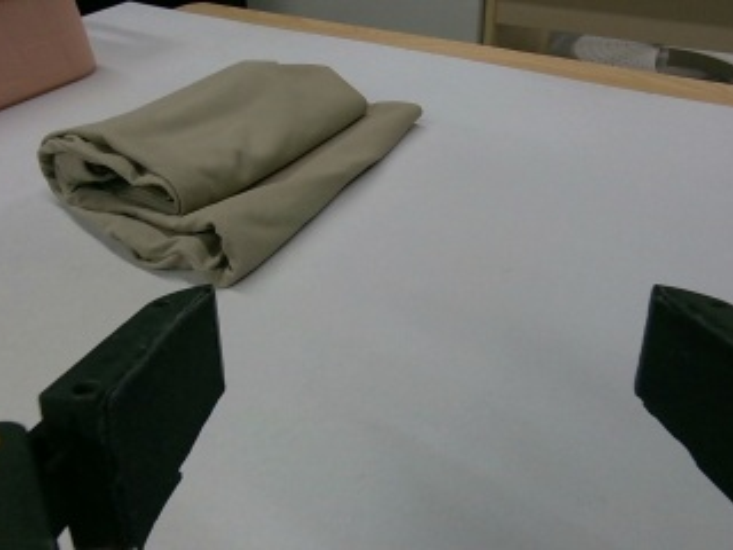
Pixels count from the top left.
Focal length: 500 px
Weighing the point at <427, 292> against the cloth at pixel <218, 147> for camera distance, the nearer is the point at <427, 292>.
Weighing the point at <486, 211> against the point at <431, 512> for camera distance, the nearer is the point at <431, 512>.
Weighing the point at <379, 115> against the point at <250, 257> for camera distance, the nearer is the point at <250, 257>.
